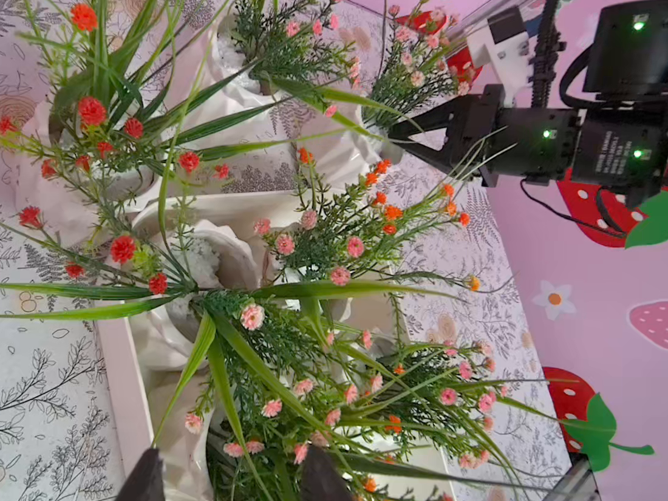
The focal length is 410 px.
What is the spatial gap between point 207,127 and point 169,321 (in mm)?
108

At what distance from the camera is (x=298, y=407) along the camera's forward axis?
0.602ft

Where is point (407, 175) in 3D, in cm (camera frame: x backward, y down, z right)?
(-59.4, -9.7, 9.1)

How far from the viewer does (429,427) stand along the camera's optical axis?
29.4cm

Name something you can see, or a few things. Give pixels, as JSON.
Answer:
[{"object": "end pot", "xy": [339, 154]}, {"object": "red-flowered pot", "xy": [54, 194]}]

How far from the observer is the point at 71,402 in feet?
0.784

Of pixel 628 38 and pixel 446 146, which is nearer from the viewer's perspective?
pixel 628 38

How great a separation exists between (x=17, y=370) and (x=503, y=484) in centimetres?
56.5

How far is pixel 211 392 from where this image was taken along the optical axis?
19.8 cm

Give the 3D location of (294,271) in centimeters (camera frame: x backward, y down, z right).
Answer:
(-24.8, 1.2, -2.7)

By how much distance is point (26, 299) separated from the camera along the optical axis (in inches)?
9.07

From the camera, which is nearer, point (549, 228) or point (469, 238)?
point (469, 238)

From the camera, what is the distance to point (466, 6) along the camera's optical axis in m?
0.772

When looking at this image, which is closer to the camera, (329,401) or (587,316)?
(329,401)

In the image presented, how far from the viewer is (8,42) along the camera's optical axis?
0.251 meters

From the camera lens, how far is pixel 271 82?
1.026ft

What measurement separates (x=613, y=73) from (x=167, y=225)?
0.304 m

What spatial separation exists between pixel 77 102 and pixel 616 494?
0.896 metres
